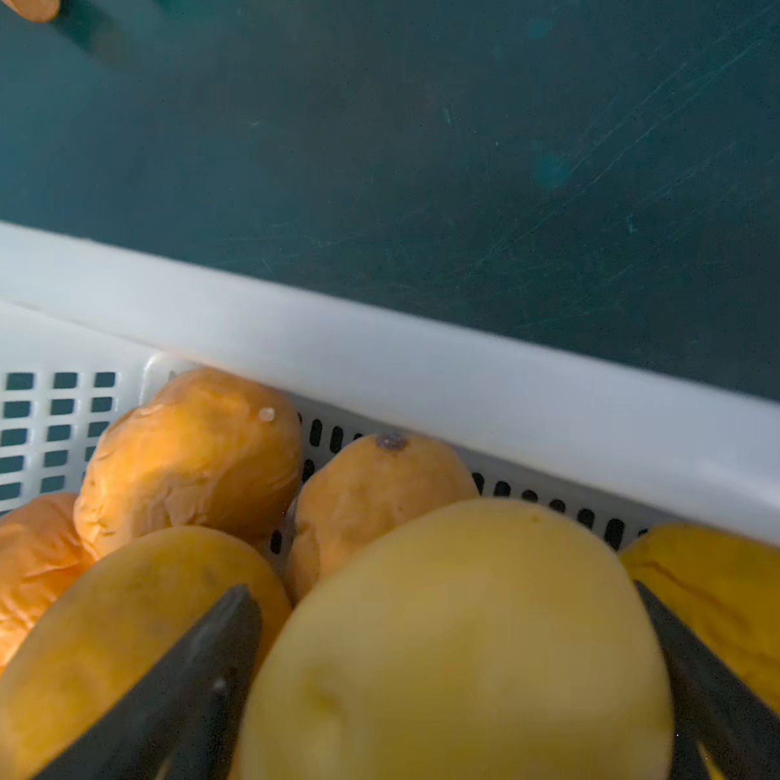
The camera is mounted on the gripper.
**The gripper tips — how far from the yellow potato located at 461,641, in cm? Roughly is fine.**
approximately 3 centimeters

